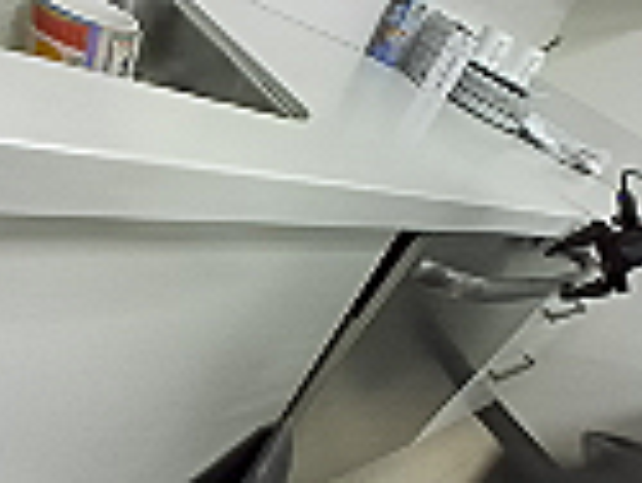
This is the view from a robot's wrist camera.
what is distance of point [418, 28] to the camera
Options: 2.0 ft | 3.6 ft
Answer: 3.6 ft
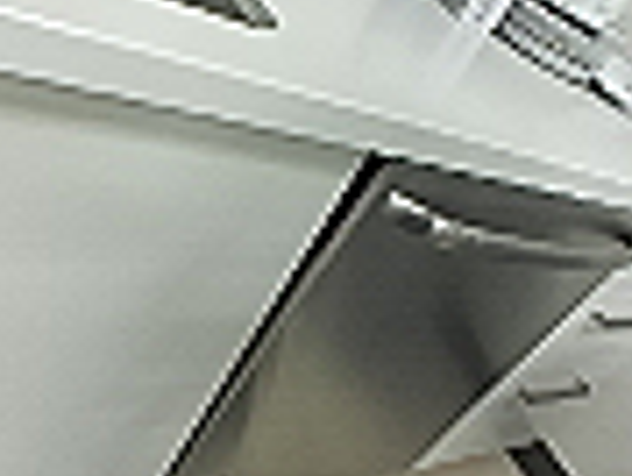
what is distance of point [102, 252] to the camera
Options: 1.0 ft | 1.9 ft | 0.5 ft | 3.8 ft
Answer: 1.9 ft
